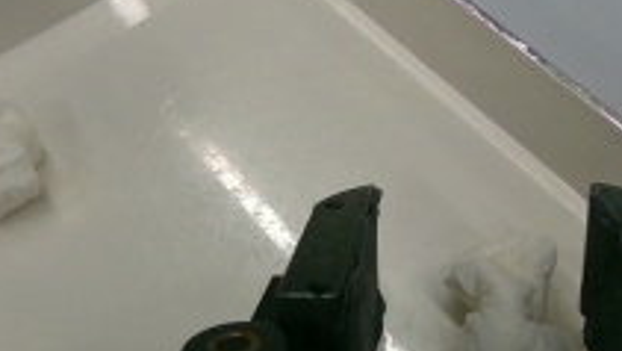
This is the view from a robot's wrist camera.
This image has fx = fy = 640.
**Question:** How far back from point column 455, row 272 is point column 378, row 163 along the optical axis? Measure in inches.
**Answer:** 1.0 in.

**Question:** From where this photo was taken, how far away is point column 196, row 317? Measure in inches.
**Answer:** 4.7 in.

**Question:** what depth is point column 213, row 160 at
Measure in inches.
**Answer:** 5.4 in.

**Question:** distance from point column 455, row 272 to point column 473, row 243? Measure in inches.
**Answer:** 0.6 in.

